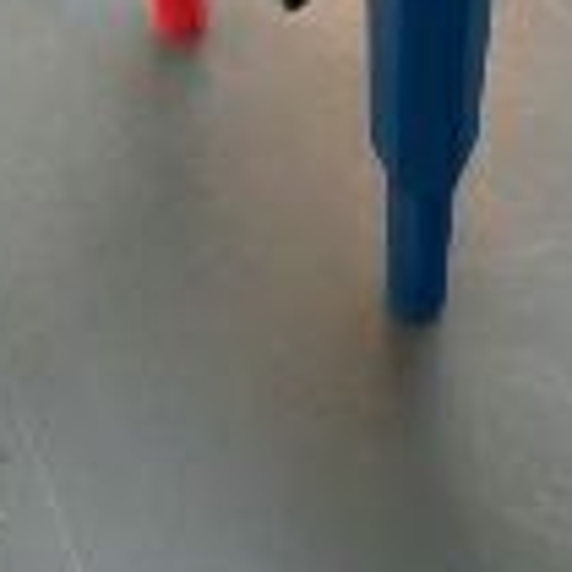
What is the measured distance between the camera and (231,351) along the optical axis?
0.697 ft

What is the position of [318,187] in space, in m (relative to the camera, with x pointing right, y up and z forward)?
(0.009, 0.020, 0.230)

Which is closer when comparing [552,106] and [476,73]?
[476,73]

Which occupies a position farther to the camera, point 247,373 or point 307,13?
point 307,13

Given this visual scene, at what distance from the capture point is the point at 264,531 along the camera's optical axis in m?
0.193

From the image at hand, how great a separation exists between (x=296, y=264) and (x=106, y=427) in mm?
54

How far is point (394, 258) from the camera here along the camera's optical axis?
0.644 feet

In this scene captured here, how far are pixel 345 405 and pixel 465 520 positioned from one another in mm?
35

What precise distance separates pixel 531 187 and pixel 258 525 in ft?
0.322

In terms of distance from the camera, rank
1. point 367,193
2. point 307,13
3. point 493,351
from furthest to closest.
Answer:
point 307,13, point 367,193, point 493,351

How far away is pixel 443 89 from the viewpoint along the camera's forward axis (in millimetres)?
151

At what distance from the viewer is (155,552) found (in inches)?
7.64

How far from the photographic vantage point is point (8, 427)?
0.210m

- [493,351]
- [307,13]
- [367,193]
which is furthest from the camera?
[307,13]

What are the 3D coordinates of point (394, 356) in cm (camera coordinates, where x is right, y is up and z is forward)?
(2.7, -1.3, 20.7)

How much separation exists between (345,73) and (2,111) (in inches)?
3.75

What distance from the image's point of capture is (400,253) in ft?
0.627

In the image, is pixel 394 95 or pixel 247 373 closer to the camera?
pixel 394 95

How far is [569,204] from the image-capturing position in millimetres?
219

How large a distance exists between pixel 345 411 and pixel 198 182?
2.56 inches

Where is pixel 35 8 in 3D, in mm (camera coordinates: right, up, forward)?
(-73, 62, 267)

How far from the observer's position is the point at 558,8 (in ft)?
0.816

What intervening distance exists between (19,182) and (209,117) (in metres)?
0.051
